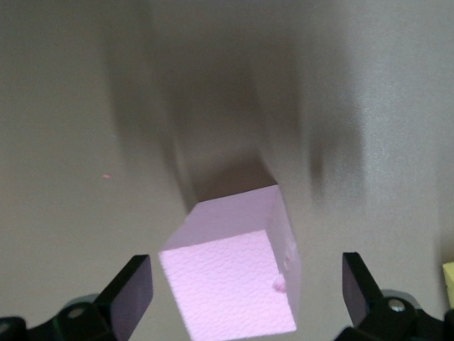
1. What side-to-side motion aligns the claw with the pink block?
left by 0.8 cm
